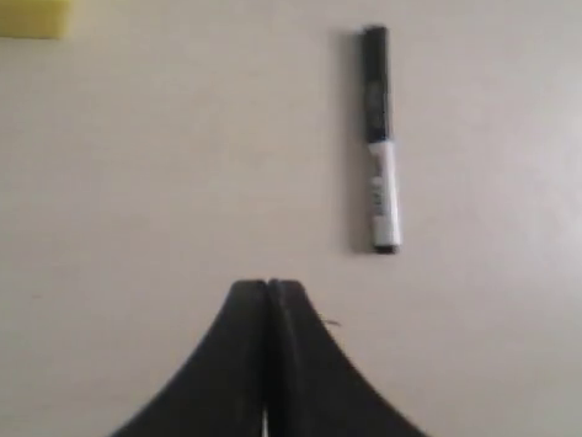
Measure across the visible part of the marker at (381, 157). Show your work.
Real span ~ 14.1 cm
Opposite edges: (372, 26), (388, 253)
Span in pixels = sqrt((388 - 372)**2 + (253 - 26)**2) = 228 px
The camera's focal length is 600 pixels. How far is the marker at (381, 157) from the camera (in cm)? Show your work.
Distance = focal length * real span / span in pixels = 600 * 14.1 / 228 = 37.1 cm
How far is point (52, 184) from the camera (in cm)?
31.2
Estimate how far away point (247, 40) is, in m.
0.357
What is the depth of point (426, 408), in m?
0.369
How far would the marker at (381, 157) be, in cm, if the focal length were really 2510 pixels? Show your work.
Distance = focal length * real span / span in pixels = 2510 * 14.1 / 228 = 155.2 cm
